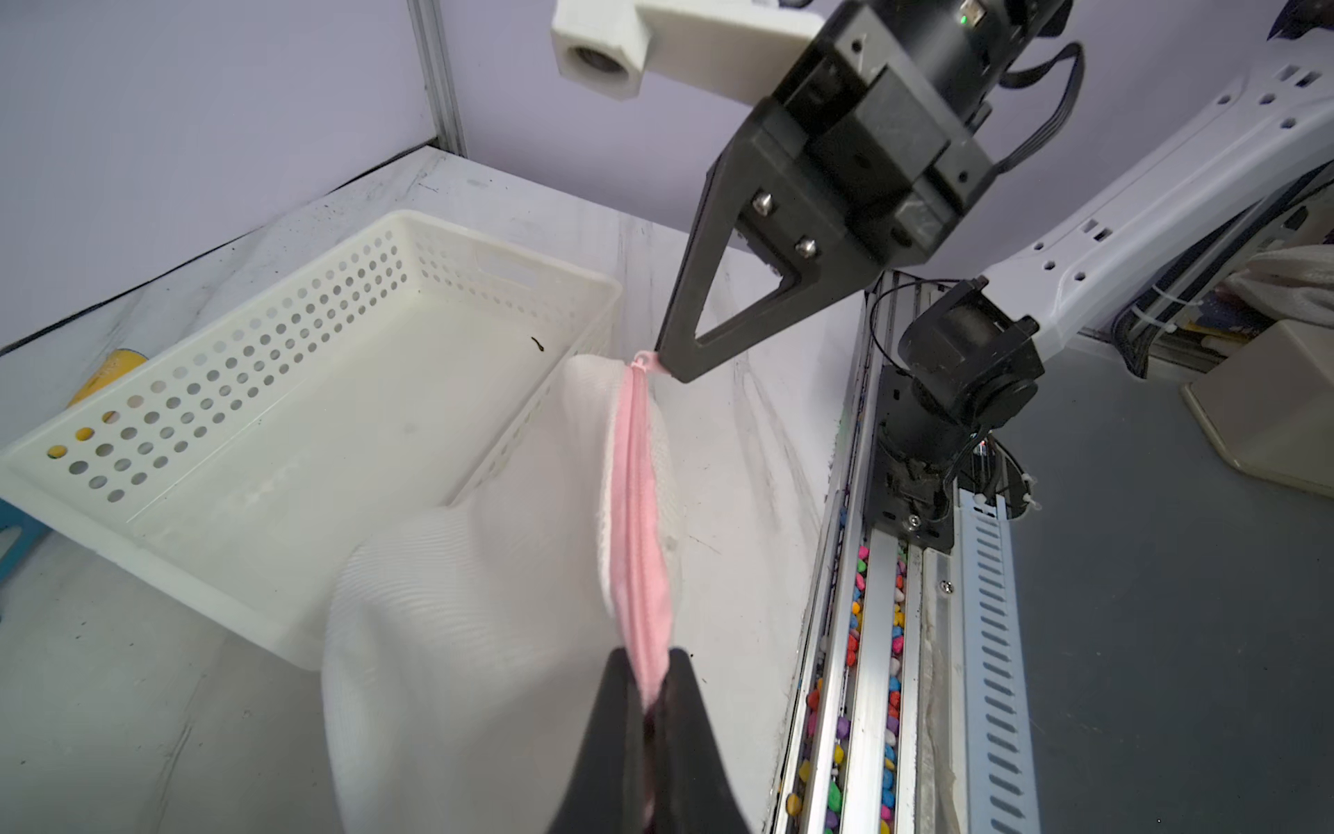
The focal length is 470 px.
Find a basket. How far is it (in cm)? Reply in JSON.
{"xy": [340, 409], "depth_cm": 41.1}
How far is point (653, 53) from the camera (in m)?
0.167
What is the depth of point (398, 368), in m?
0.448
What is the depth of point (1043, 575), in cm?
38.5
